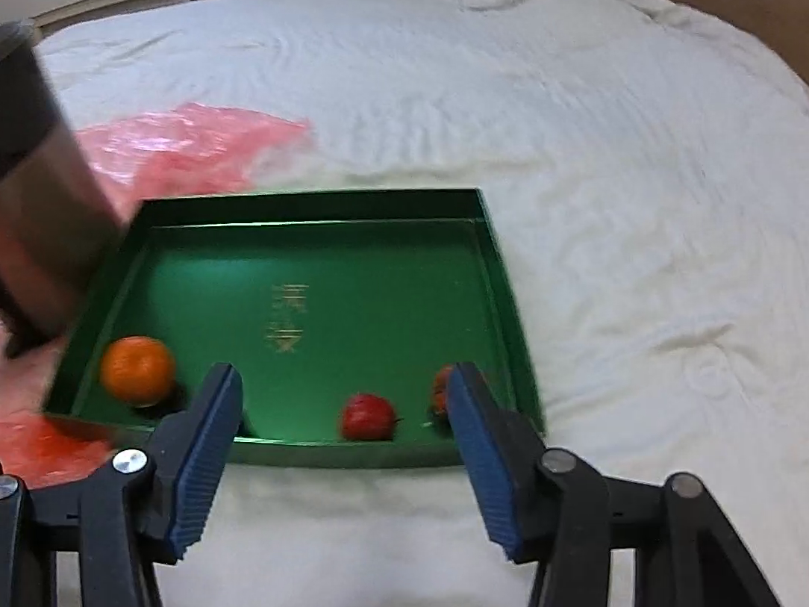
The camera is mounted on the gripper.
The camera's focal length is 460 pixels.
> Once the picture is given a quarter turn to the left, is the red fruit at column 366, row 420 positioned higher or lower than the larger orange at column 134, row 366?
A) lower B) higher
B)
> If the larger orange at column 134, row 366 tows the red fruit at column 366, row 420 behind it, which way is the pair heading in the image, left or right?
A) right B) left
B)
